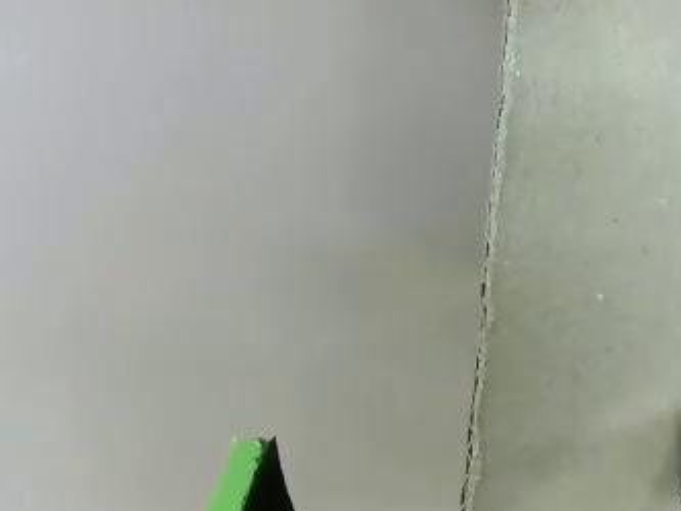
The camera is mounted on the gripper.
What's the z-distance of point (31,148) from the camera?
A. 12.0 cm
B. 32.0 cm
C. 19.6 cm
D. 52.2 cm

B

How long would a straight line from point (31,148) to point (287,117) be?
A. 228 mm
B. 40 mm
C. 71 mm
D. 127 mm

D

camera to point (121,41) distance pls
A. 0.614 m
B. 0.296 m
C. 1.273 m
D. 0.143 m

B

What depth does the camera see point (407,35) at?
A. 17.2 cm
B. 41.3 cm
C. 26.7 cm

C

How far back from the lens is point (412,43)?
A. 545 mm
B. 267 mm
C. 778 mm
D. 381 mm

B

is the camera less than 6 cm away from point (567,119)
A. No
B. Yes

A

